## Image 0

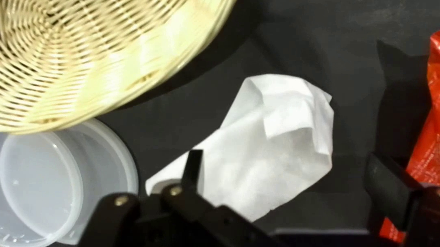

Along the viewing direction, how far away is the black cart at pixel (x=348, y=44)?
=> I'd say 20.6 cm.
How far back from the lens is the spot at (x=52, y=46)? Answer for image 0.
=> 23.4 cm, roughly.
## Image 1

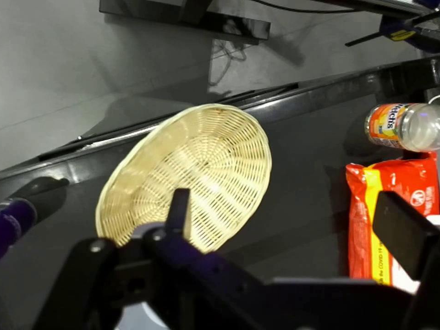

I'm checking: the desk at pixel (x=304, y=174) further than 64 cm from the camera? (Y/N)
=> N
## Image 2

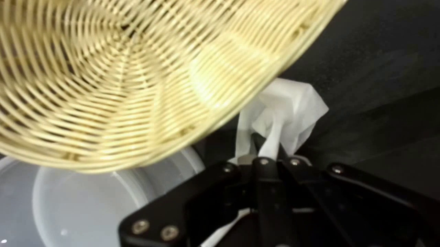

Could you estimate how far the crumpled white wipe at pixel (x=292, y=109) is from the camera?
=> That's 14.9 cm.
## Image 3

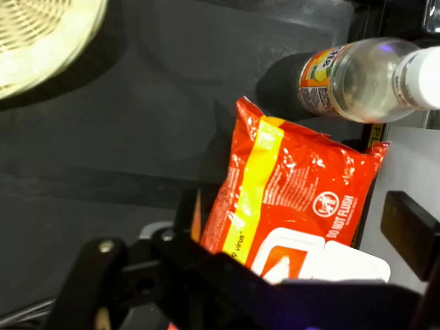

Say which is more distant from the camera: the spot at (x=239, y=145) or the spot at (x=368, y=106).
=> The farther one is the spot at (x=239, y=145).
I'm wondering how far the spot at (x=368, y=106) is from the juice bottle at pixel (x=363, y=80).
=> Looks like 1.8 cm.
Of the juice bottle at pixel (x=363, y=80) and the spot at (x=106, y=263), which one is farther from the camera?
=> The juice bottle at pixel (x=363, y=80) is deeper.
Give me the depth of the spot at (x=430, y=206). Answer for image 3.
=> Somewhere near 38.0 cm.
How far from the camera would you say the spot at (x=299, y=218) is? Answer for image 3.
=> Somewhere near 28.1 cm.
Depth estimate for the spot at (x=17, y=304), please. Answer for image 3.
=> The camera is 31.8 cm from the spot at (x=17, y=304).
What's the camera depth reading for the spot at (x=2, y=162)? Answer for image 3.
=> The spot at (x=2, y=162) sits about 29.6 cm away.
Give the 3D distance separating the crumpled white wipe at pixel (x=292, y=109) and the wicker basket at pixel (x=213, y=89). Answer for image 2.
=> About 5.0 cm.
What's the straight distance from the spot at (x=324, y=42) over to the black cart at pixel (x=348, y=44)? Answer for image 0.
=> They're about 1.7 cm apart.
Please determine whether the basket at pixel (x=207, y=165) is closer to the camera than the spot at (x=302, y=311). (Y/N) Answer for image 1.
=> N
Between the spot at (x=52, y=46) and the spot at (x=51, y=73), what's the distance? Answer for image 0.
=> Looks like 2.1 cm.
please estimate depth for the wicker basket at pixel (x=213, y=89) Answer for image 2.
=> Somewhere near 13.2 cm.
